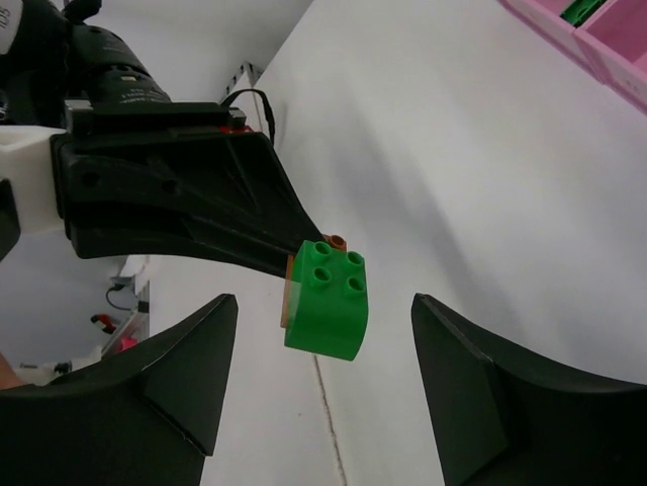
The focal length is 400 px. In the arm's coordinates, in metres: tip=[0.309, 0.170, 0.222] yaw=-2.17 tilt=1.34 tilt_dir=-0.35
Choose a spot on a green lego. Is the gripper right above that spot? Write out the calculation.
Green lego: at (329, 299)
Going straight down, the gripper lands at: (364, 314)
Error right in the picture ≈ -0.011 m
Error up in the picture ≈ 0.007 m
Picture right, in the arm's axes = (cos(yaw), sin(yaw)) = (cos(-2.17), sin(-2.17)) = (-0.564, -0.826)
Picture up, in the arm's axes = (-sin(yaw), cos(yaw)) = (0.826, -0.564)
Move = error right * picture right + error up * picture up = -0.011 * (-0.564, -0.826) + 0.007 * (0.826, -0.564) = (0.012, 0.005) m
Goal = tip + move = (0.309, 0.170) + (0.012, 0.005) = (0.321, 0.175) m
Distance to move = sqrt(0.012^2 + 0.005^2) = 0.013 m
Lined up (within 0.02 m)? 0.013 < 0.02, so yes
